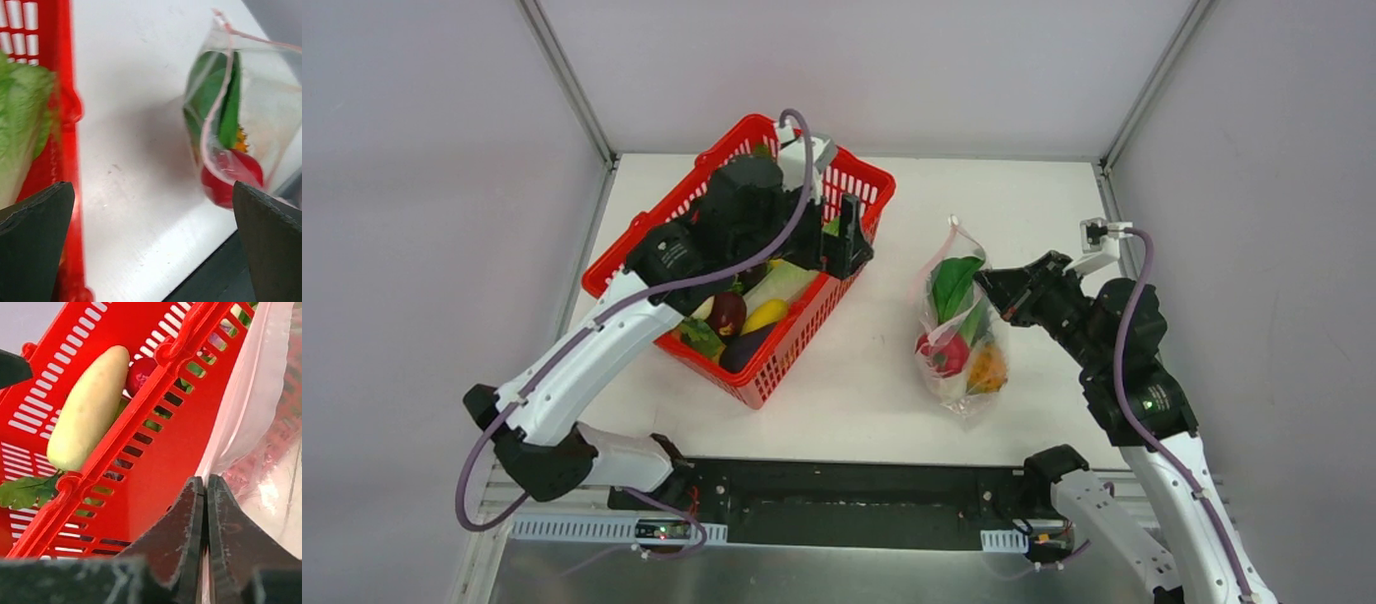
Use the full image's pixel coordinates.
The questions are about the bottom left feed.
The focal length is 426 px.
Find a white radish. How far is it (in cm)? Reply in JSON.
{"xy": [87, 405], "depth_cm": 55.6}
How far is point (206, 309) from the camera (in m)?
0.329
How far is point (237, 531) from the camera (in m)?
0.093
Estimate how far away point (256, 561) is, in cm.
7.7
